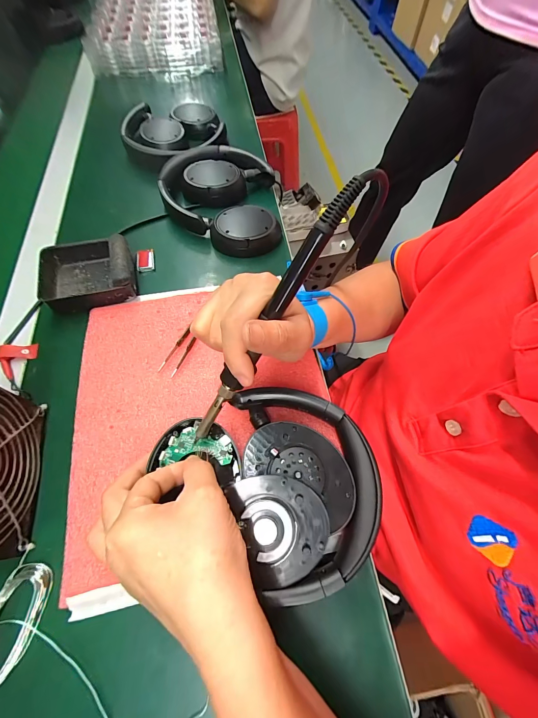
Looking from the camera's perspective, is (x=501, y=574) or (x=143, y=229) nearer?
(x=501, y=574)

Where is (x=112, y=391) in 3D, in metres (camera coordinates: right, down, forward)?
(-0.149, 0.031, 0.287)

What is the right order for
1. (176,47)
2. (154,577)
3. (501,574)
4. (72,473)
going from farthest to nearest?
(176,47), (72,473), (501,574), (154,577)

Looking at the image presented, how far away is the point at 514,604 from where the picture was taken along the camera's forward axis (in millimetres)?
171

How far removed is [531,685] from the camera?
0.542 ft

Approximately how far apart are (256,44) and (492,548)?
1389 millimetres

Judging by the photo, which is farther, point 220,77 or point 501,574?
point 220,77

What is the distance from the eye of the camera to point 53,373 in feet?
1.01

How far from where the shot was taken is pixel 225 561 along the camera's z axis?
157 mm

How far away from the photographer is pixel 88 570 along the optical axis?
0.22 m

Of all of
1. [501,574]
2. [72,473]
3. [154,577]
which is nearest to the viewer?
[154,577]

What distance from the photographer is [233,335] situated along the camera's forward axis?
188 millimetres

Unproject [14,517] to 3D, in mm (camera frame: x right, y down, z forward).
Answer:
(-188, 117, 223)

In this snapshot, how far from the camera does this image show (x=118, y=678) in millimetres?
202

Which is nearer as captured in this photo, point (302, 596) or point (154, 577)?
point (154, 577)

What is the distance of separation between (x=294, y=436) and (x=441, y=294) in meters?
0.18

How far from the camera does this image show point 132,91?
24.44 inches

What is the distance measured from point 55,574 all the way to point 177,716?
126mm

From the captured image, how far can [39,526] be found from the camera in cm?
24.2

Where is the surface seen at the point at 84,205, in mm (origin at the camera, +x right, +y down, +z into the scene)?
(-293, -243, 479)

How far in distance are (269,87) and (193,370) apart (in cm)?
122.7

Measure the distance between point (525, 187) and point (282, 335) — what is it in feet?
0.66

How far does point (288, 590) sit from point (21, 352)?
1.085 ft
